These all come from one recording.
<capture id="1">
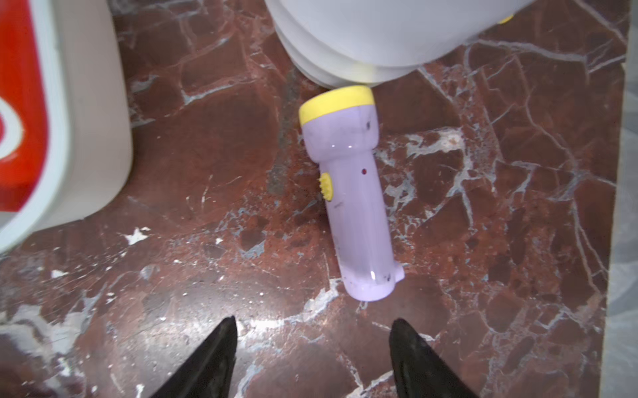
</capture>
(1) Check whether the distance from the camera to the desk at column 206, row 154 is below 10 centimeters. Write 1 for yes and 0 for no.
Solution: 0
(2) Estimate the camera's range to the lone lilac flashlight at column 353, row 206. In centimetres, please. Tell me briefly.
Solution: 13.6 centimeters or so.
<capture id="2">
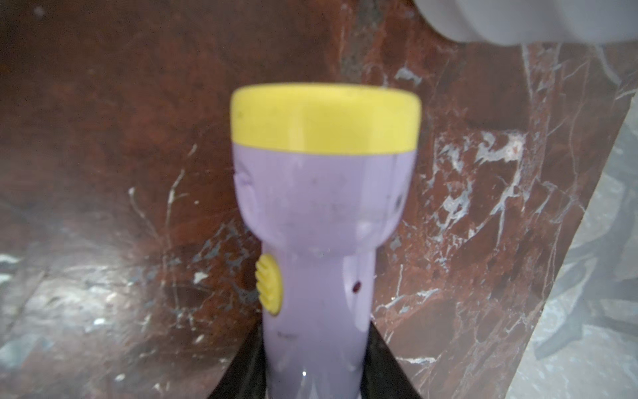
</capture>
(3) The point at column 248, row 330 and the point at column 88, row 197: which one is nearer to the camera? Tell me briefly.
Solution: The point at column 88, row 197 is the nearer one.
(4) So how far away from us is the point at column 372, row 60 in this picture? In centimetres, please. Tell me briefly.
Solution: Roughly 8.7 centimeters from the viewpoint.
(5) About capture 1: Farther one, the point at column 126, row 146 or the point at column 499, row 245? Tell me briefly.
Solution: My answer is the point at column 499, row 245.
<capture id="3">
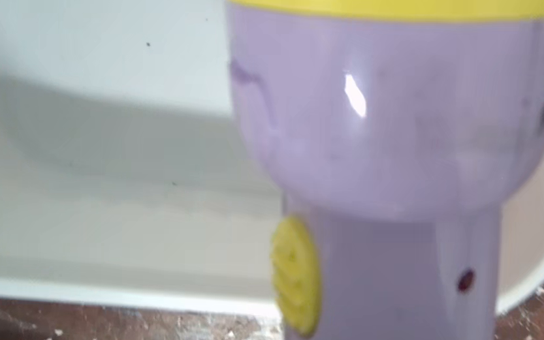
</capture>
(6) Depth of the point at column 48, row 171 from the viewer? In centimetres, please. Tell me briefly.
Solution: Maybe 21.9 centimeters.
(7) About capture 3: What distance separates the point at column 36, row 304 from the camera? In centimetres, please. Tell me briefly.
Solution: I'd say 23.8 centimeters.
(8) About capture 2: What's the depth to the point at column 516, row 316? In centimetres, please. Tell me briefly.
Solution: Looks like 22.4 centimeters.
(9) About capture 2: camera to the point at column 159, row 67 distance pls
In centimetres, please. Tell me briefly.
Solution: Looks like 6.1 centimeters.
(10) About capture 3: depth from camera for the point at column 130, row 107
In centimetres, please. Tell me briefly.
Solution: Approximately 21.0 centimeters.
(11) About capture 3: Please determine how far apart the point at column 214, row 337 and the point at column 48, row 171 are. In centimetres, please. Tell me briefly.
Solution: 10.1 centimeters or so.
